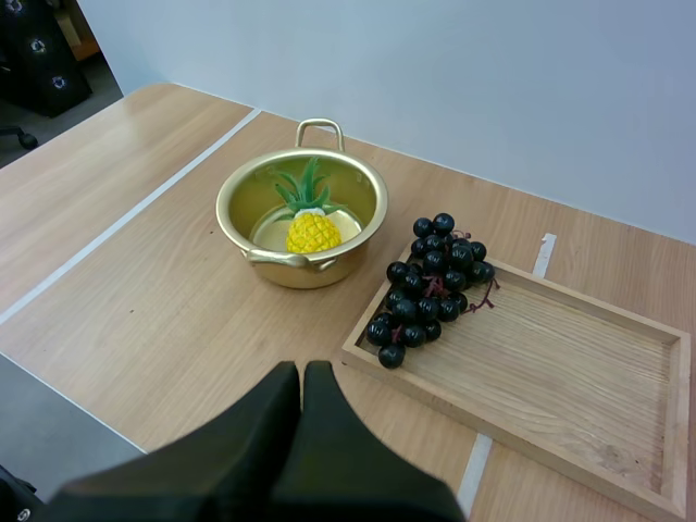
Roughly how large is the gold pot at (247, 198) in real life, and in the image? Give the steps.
True size ≈ 15.7 cm
Edge pixels: (262, 155), (355, 268)
Apparent size = √((355 − 262)² + (268 − 155)²) = 146 px
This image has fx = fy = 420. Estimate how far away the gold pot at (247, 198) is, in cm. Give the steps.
Distance = focal length × true size ÷ apparent size = 420 × 15.7 ÷ 146 = 45.2 cm
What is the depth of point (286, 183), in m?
0.464
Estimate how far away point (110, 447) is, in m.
0.950
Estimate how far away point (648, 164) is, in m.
0.430
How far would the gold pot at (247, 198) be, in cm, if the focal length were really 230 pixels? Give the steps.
Distance = focal length × true size ÷ apparent size = 230 × 15.7 ÷ 146 = 24.7 cm
